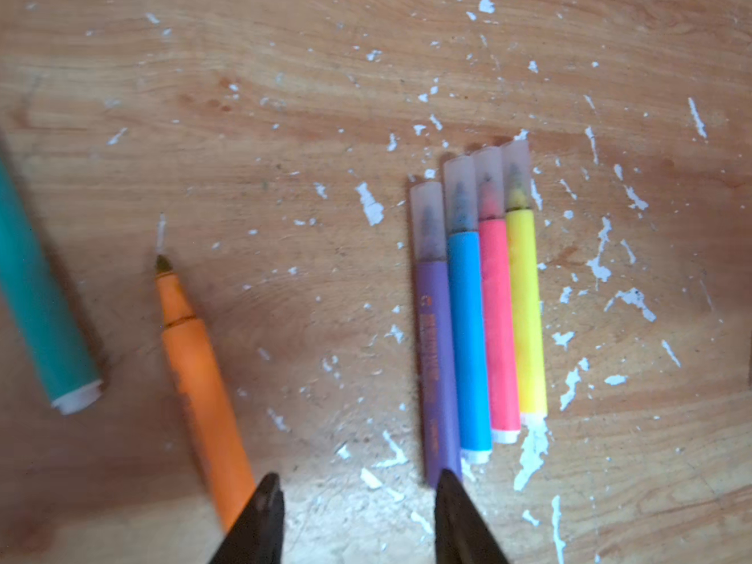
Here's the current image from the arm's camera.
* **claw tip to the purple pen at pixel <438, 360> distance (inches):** 3
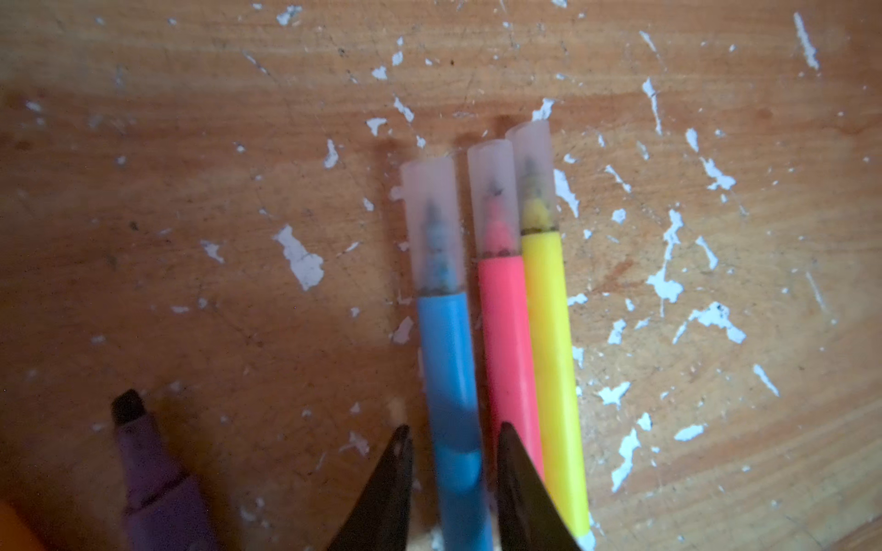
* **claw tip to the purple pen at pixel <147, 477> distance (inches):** 3
